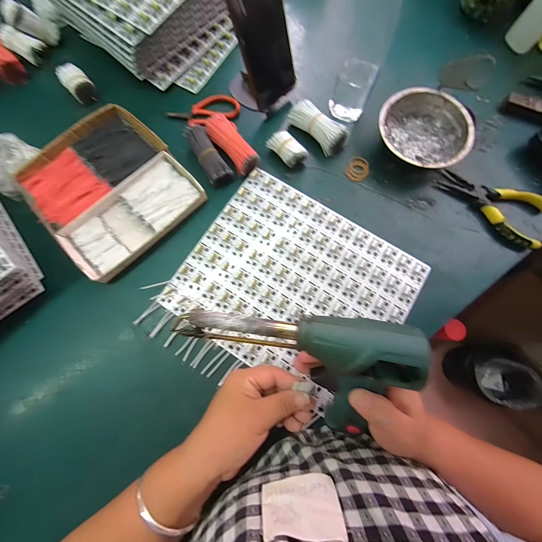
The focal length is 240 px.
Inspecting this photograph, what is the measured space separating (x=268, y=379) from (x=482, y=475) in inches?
8.24

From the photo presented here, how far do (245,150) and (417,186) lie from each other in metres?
0.26

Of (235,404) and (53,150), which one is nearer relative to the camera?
(235,404)

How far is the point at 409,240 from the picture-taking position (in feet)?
1.11

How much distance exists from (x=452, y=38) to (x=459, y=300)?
448mm

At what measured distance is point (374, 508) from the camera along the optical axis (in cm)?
16.6

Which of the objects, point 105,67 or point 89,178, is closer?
point 89,178

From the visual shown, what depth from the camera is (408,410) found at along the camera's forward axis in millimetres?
188

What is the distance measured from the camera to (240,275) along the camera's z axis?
12.76 inches

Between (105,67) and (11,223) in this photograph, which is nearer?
(11,223)

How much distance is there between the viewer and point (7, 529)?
0.901 ft

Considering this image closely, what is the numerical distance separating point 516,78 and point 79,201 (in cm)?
71.0

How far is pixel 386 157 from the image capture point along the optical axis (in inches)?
14.22

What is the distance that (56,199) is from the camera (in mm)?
326

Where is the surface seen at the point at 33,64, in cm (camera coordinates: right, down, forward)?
(-38.5, -33.5, 38.3)

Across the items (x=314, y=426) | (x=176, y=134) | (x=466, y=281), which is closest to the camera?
(x=314, y=426)

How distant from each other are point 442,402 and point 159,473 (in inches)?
44.05

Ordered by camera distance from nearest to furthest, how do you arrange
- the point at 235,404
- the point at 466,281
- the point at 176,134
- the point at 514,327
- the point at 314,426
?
the point at 235,404
the point at 314,426
the point at 466,281
the point at 176,134
the point at 514,327

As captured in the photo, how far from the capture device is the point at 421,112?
353 millimetres

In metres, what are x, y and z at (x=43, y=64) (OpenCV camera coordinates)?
(-0.375, -0.341, 0.389)

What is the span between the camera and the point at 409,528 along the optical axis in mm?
155

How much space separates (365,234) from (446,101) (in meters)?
0.23

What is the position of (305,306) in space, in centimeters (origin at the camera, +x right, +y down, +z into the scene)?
(4.6, 4.8, 31.6)
